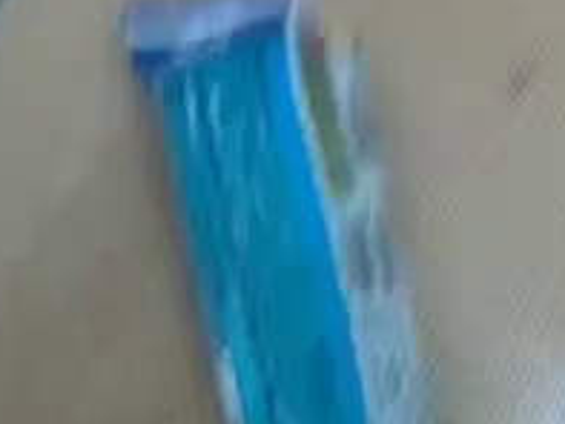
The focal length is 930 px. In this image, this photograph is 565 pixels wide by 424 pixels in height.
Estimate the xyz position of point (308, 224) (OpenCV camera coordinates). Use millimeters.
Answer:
(5, 2, 160)

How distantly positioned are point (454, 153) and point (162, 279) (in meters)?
0.06

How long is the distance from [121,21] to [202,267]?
5.0 centimetres

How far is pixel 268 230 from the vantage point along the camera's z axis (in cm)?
16.2

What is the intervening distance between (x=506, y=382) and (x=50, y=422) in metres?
0.08

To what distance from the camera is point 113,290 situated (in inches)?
6.96

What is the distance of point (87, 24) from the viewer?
18.6cm

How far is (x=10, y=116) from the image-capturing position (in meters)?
0.18

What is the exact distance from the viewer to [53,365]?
174 mm

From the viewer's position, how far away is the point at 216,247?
167 mm

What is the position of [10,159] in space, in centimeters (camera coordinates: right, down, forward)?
(-4.7, -0.9, 18.0)

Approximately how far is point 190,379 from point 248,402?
0.02 metres

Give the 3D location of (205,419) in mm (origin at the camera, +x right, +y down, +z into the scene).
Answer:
(-14, 38, 173)

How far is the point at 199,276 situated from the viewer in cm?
17.1

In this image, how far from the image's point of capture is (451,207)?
0.603 feet

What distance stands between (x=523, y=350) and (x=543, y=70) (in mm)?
59

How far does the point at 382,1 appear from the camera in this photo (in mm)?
192
